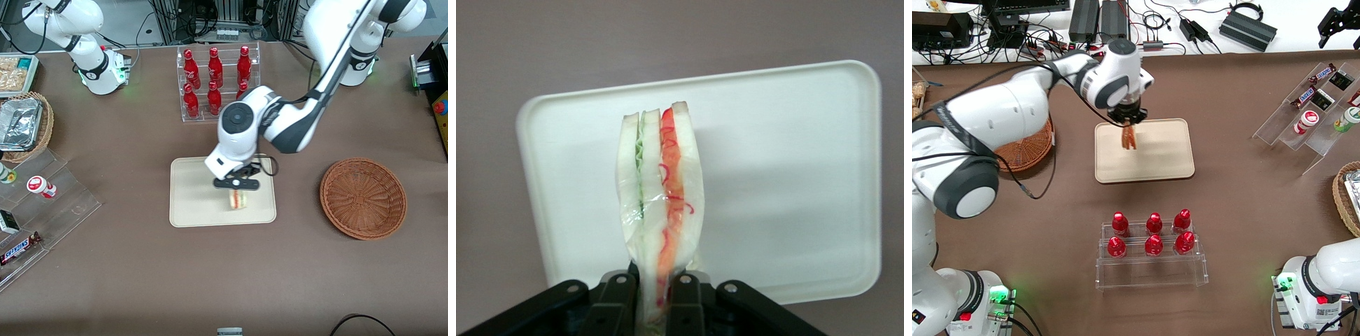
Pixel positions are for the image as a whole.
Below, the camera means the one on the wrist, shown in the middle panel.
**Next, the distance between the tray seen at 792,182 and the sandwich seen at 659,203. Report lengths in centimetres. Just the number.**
21.0

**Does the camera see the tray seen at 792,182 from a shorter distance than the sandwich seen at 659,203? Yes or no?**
no

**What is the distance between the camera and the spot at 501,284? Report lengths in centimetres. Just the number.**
32.0

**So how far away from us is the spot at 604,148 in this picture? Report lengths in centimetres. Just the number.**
29.3

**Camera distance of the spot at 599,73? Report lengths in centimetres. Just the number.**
28.5

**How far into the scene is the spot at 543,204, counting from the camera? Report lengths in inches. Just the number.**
11.9

